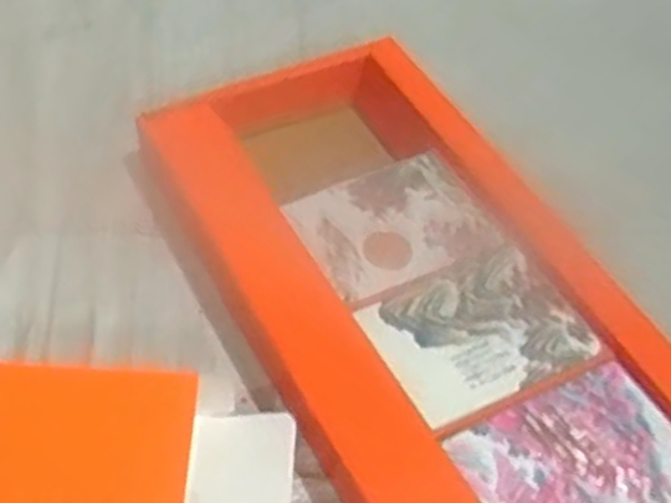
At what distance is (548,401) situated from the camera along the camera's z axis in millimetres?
543

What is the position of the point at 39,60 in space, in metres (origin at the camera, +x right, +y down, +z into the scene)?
(-0.259, -0.168, 0.774)

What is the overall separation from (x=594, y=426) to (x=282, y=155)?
0.45 m

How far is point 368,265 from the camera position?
59.8cm

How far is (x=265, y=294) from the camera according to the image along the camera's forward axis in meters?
0.57

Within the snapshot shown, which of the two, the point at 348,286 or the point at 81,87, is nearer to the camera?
the point at 348,286

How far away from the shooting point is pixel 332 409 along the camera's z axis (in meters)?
0.52

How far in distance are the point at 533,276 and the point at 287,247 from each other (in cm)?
15.9

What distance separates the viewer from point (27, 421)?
1.612 ft

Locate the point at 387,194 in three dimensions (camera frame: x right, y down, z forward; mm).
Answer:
(34, -39, 641)

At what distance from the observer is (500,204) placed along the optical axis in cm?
65.2

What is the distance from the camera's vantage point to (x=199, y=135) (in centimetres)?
65.7

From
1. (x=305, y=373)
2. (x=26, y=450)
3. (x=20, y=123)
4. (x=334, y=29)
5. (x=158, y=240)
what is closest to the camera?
(x=26, y=450)

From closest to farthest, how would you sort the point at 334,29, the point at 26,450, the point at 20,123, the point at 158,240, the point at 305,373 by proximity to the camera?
1. the point at 26,450
2. the point at 305,373
3. the point at 158,240
4. the point at 20,123
5. the point at 334,29

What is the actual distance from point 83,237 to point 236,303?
0.457ft

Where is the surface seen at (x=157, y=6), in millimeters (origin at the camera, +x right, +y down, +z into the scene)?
(-162, -220, 817)

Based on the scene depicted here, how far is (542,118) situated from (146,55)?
0.34 m

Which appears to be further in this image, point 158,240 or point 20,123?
point 20,123

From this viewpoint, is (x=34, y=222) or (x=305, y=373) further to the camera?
(x=34, y=222)

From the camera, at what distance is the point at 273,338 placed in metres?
0.55

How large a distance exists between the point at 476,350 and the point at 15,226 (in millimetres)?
346

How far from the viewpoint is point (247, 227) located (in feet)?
1.99

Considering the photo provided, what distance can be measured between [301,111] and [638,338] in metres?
0.33
